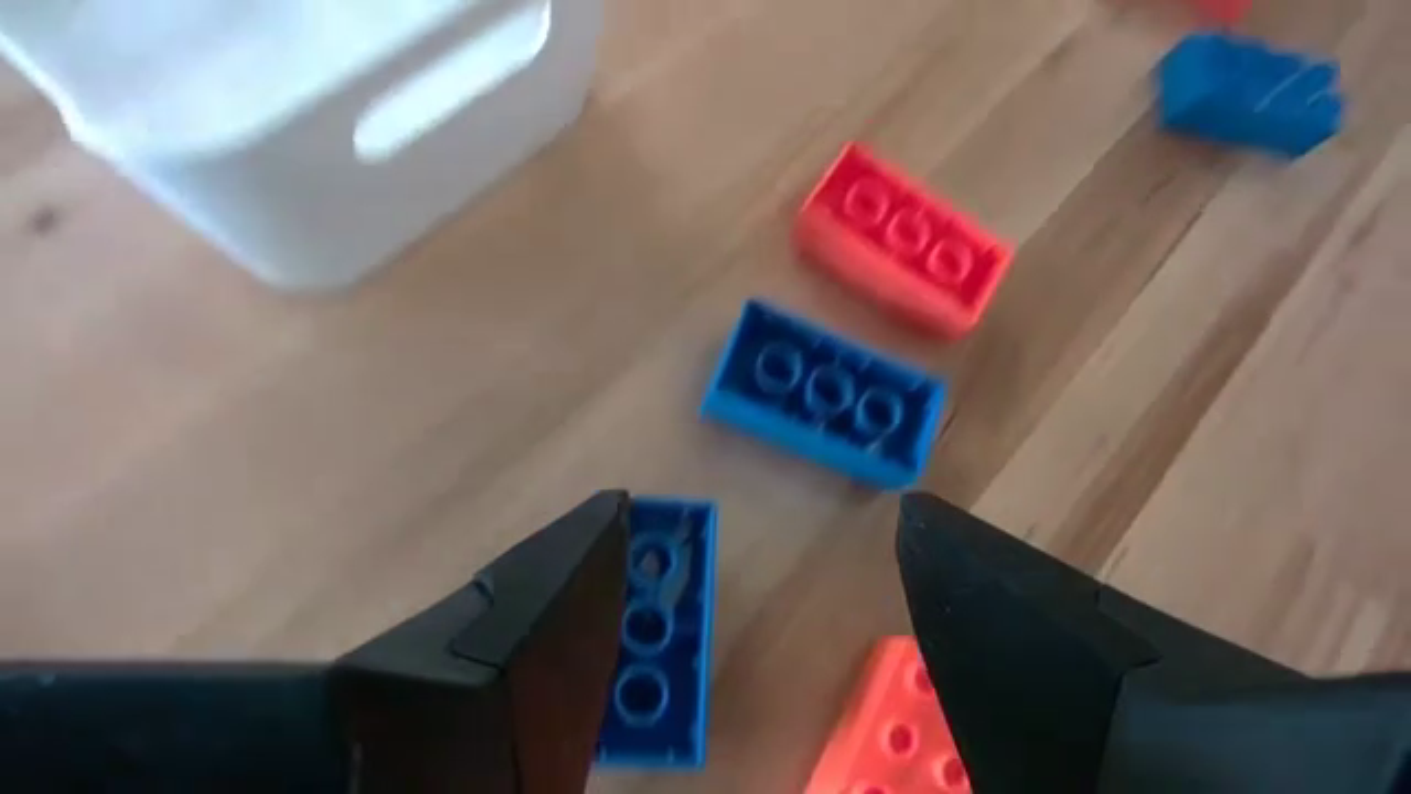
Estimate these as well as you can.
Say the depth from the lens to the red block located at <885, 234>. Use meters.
Around 0.223 meters
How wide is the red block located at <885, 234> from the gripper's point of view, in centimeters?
Around 3.7 centimeters
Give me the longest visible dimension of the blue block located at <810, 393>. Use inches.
Around 2.5 inches
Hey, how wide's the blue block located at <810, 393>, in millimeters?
Around 35 millimeters
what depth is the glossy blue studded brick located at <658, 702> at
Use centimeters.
Around 17.4 centimeters
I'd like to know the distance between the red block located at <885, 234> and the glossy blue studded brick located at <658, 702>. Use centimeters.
Around 15.1 centimeters
